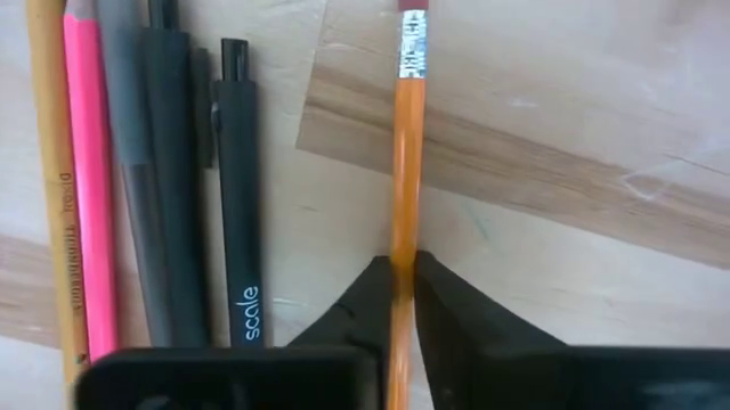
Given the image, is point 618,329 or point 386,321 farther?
point 618,329

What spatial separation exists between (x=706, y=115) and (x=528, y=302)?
0.216 ft

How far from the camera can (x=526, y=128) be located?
93mm

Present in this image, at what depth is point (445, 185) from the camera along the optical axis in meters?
0.098

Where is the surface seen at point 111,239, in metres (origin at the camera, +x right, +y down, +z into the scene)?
(-0.070, 0.008, 0.100)

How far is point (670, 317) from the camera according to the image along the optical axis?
0.371 feet

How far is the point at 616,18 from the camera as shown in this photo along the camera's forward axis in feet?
0.274

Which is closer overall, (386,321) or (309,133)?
(386,321)

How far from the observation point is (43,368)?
0.399 ft

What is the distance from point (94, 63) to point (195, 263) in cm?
5.4

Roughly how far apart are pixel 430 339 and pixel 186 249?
6.6 cm

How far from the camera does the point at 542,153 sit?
95 millimetres

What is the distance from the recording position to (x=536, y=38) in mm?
85

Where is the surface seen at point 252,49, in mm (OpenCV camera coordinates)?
(-26, -37, 85)

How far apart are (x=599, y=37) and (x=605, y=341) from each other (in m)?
0.090

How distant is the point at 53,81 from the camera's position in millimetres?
86

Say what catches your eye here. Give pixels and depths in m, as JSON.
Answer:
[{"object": "black pen", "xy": [237, 205], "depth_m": 0.092}, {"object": "orange pencil", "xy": [406, 148], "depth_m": 0.091}, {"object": "grey pen", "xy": [134, 139], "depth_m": 0.089}, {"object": "pink marker", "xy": [86, 181], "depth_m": 0.093}]
